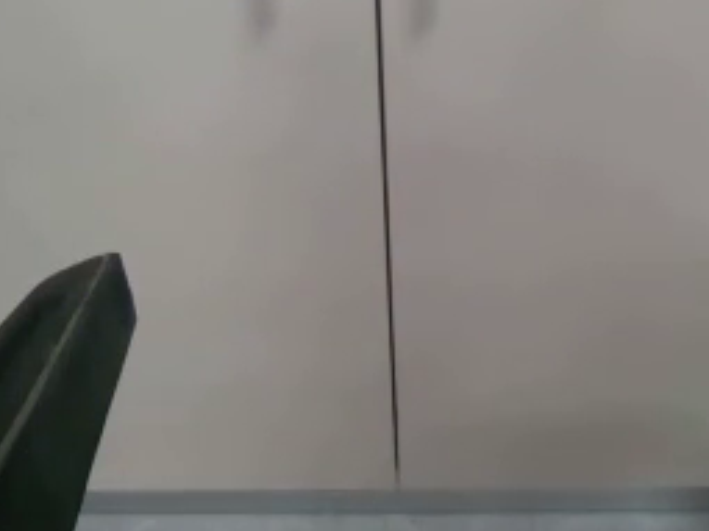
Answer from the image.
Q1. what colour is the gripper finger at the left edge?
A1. It's a very dark green, almost black.

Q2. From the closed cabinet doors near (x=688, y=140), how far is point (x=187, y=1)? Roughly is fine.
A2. 29 cm

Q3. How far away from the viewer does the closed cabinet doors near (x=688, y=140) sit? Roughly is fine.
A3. 52 cm

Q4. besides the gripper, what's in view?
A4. A pair of closed cabinet doors with a narrow gap between them, and a strip along the bottom.

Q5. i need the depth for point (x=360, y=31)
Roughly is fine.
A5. 49 cm

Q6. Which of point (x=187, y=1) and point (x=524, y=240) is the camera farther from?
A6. point (x=524, y=240)

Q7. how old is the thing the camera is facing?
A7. Can't tell from the photo.

